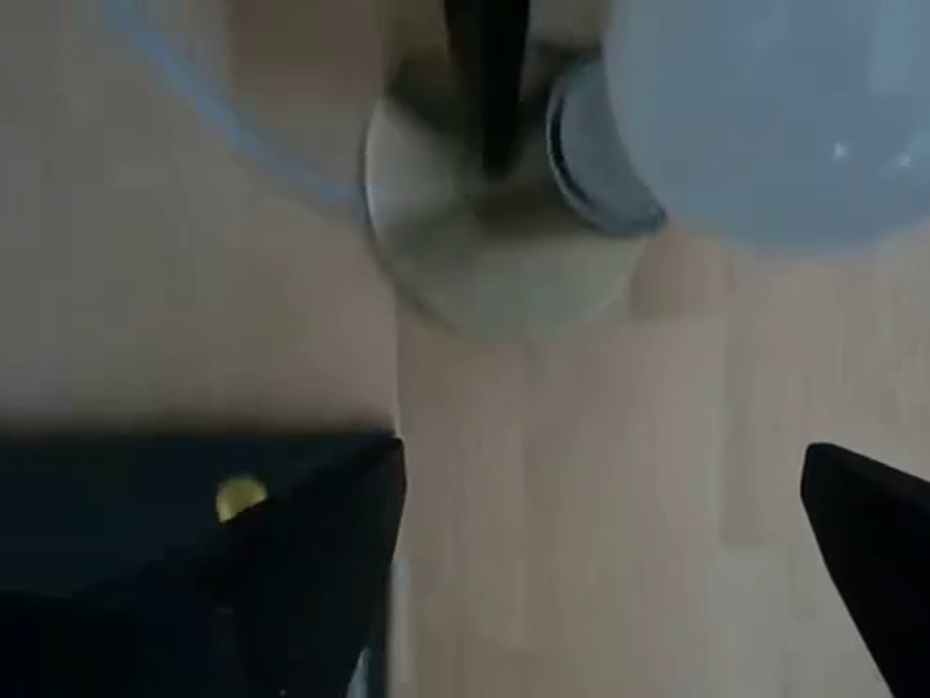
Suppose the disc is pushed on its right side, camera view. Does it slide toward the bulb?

no

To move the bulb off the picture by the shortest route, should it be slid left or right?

right

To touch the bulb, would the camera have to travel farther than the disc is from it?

no

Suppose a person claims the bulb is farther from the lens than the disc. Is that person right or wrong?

wrong

